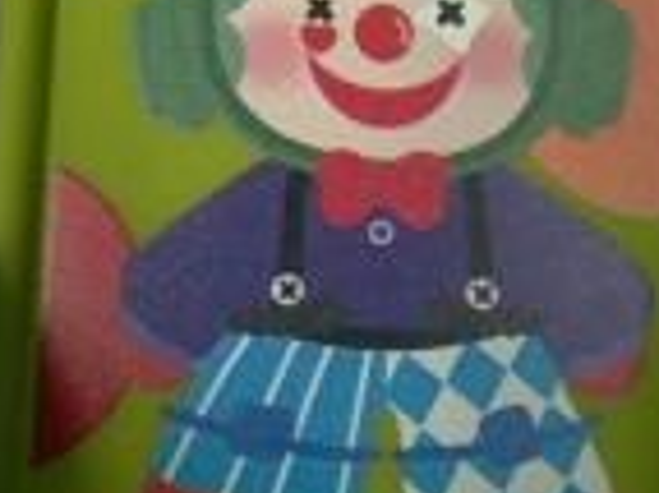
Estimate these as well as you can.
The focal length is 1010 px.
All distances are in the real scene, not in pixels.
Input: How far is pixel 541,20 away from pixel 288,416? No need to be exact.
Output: about 4 cm
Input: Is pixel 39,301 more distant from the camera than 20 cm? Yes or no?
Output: no
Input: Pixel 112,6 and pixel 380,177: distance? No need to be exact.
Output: about 3 cm
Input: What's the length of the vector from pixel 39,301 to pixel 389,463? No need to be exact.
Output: about 3 cm
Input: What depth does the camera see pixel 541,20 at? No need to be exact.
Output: about 9 cm
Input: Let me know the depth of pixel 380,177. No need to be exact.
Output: about 8 cm
